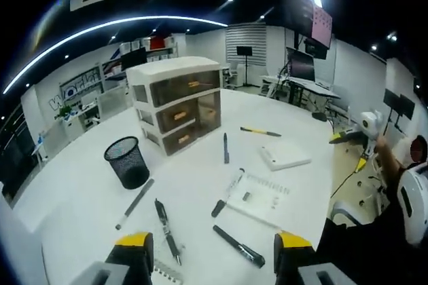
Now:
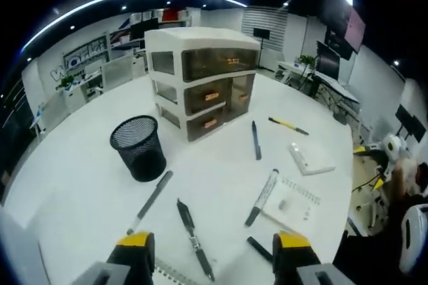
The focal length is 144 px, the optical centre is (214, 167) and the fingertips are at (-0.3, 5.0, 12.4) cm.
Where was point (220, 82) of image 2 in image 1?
[186, 103]
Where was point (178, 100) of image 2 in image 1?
[153, 122]
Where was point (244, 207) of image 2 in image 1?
[211, 202]
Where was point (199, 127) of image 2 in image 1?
[174, 143]
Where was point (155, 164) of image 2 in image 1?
[141, 174]
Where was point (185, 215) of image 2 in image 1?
[160, 210]
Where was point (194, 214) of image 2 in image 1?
[168, 210]
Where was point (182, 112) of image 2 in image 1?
[158, 132]
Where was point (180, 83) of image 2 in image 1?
[152, 108]
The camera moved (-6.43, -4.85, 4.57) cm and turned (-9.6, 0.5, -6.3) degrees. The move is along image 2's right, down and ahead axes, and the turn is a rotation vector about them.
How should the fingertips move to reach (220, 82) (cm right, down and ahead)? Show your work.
Same point in image 1: (186, 103)
Lens distortion: too large to triangulate
Depth ~ 25.0 cm
Right of the camera ~ 1.3 cm
Down from the camera ~ -17.0 cm
From the fingertips = (right, down, depth) - fingertips = (1.3, -17.0, 25.0) - (-0.3, 5.0, 12.4) = (1.6, -22.0, 12.6) cm
Would closing now pinch that exact spot? no
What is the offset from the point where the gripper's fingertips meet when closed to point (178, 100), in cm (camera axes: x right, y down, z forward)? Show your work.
Same point in image 1: (153, 122)
Lens distortion: too large to triangulate
Depth ~ 23.9 cm
Right of the camera ~ -6.6 cm
Down from the camera ~ -12.5 cm
From the fingertips = (right, down, depth) - fingertips = (-6.6, -12.5, 23.9) - (-0.3, 5.0, 12.4) = (-6.3, -17.5, 11.5) cm
Would closing now pinch that exact spot? no
